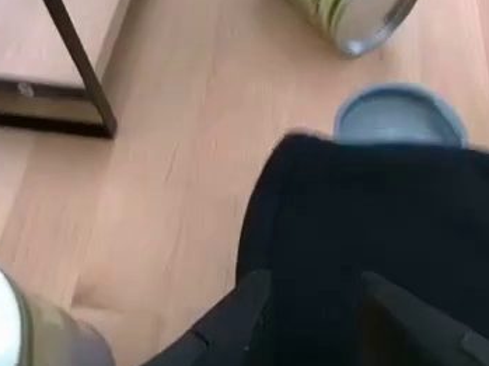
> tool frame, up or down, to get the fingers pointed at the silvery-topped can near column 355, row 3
up
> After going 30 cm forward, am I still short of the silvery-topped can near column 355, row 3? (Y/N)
N
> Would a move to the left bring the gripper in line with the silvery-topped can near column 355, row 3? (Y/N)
N
